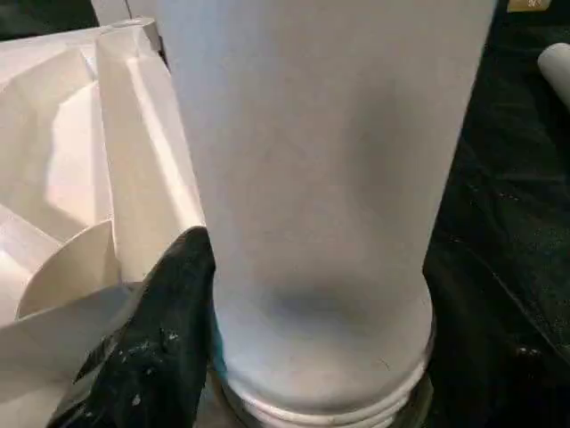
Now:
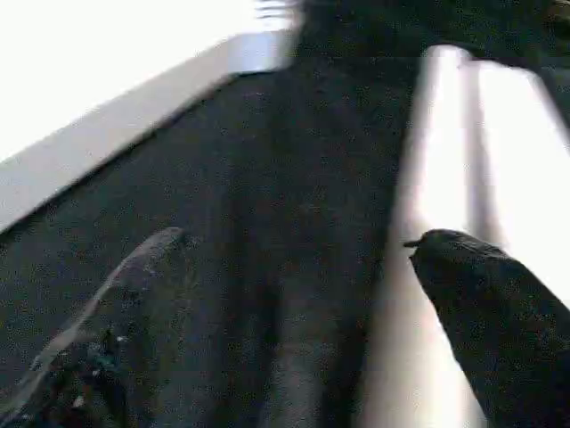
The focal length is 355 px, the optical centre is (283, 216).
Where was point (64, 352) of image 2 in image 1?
on the gripper
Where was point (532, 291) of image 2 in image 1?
on the gripper
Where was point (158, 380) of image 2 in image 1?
on the gripper
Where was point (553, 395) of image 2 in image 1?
on the gripper
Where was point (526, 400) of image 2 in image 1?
on the gripper
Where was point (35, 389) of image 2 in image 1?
on the gripper
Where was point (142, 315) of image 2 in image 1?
on the gripper
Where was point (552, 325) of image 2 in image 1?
on the gripper
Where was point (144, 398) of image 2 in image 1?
on the gripper
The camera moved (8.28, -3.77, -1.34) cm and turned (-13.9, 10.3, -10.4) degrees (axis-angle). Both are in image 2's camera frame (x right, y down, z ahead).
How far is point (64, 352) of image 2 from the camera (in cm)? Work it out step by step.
In image 1: it moves with the camera, so can't triangulate
Depth by eye ~ 5.2 cm
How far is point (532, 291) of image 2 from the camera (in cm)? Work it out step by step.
In image 1: it moves with the camera, so can't triangulate
Depth by eye ~ 6.6 cm
